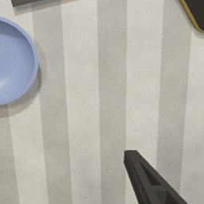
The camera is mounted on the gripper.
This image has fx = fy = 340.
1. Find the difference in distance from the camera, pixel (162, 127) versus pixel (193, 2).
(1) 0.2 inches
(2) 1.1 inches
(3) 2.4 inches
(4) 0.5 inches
3
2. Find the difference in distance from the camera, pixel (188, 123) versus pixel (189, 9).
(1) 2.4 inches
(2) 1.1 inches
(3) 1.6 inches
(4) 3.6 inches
1
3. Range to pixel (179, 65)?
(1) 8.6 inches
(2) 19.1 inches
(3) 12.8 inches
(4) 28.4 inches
3
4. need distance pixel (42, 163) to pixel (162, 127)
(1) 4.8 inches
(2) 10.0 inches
1
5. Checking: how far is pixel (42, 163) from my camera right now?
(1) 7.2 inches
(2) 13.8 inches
2
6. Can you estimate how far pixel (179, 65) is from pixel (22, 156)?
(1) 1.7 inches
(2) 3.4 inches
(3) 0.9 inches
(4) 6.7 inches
4
